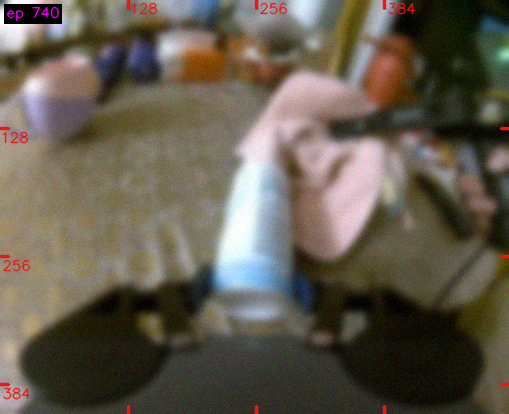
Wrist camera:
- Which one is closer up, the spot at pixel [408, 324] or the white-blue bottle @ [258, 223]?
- The spot at pixel [408, 324] is closer to the camera.
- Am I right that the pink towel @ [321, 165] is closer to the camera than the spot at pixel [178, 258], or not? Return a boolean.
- False
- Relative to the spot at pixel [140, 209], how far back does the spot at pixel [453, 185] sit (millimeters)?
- My estimate is 256 mm.
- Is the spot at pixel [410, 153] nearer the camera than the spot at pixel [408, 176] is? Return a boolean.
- False
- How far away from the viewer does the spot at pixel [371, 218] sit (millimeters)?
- 274 mm.
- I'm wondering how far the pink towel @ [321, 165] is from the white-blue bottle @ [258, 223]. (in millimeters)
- Just about 110 mm.
